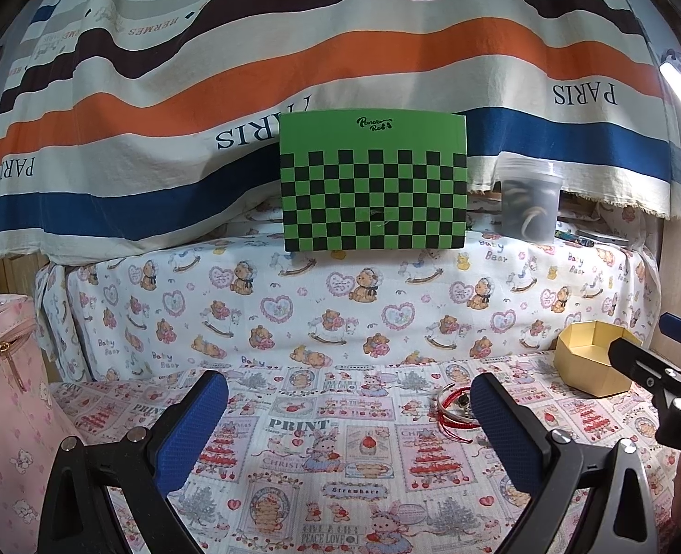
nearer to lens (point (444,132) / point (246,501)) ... Point (246,501).
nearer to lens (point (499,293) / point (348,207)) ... Point (348,207).
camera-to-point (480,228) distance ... 37.4 centimetres.
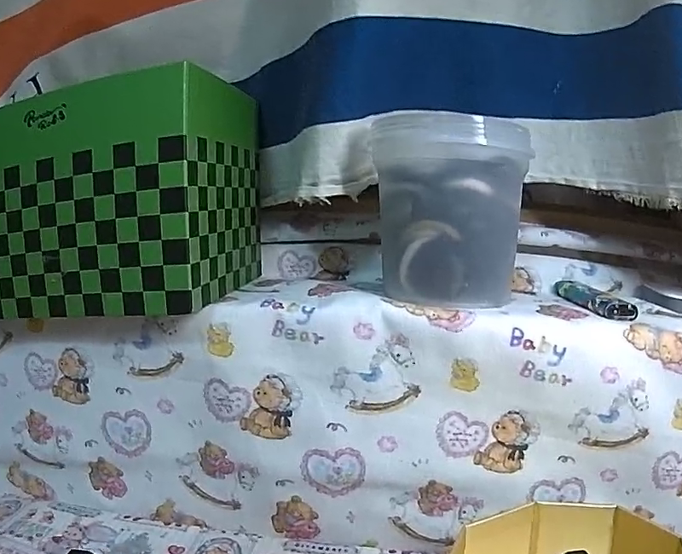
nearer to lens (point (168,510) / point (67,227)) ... Point (67,227).
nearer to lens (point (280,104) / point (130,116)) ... Point (130,116).
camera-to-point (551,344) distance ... 25.0 centimetres.
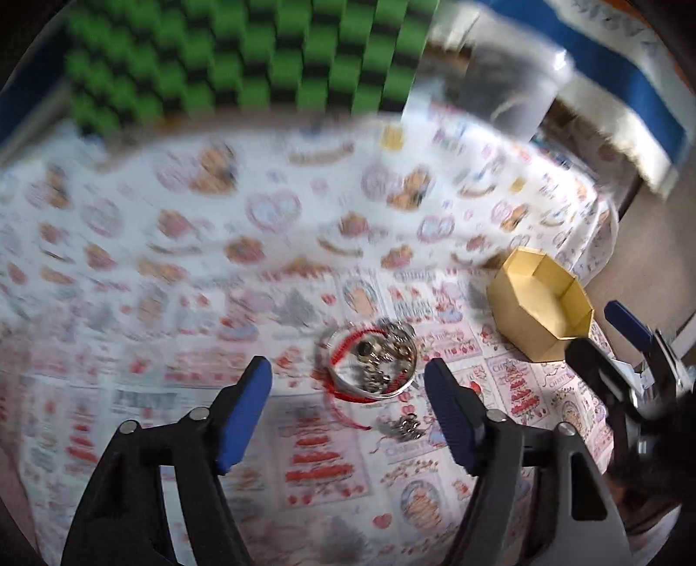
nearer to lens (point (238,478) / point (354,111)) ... Point (354,111).
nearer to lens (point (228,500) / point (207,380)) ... Point (228,500).
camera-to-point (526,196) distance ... 18.6 centimetres.
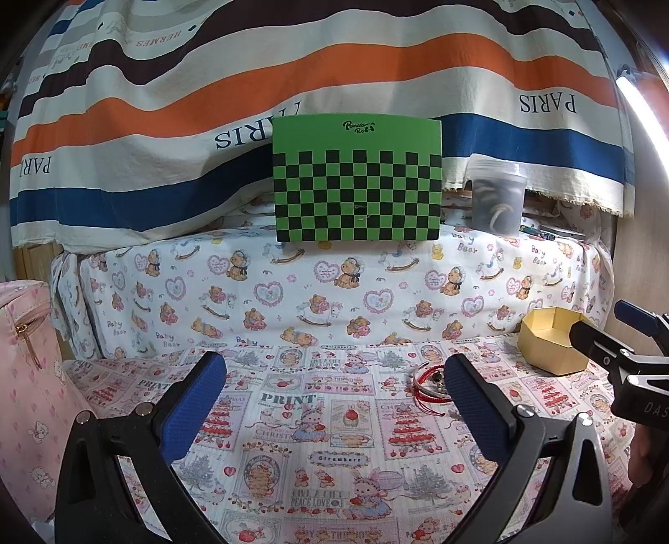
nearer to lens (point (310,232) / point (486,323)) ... Point (310,232).
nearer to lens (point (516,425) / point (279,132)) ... Point (516,425).
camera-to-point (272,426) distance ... 19.2 centimetres.
